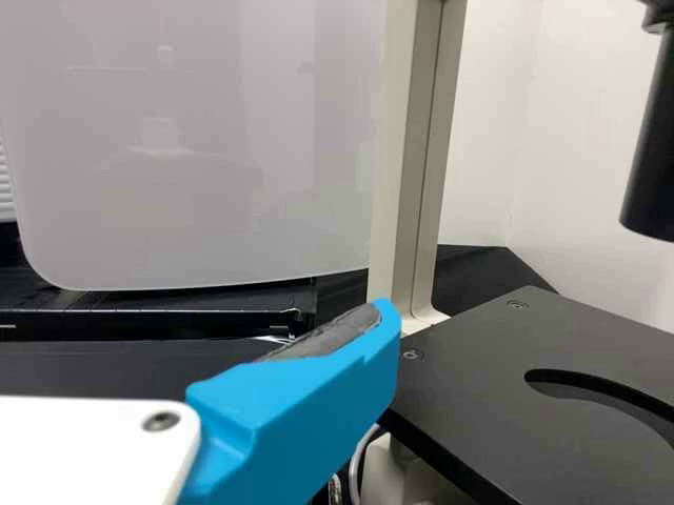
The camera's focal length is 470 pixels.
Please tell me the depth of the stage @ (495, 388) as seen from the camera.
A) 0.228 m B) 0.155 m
A
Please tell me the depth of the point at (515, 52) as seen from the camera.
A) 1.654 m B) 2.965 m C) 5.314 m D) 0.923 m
D
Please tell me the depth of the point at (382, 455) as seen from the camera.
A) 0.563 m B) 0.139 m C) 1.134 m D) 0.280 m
D
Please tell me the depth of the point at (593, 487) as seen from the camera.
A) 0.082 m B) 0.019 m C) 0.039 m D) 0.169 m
D
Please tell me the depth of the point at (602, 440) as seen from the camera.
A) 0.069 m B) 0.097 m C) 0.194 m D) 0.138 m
C
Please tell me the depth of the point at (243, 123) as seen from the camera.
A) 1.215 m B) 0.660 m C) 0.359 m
C
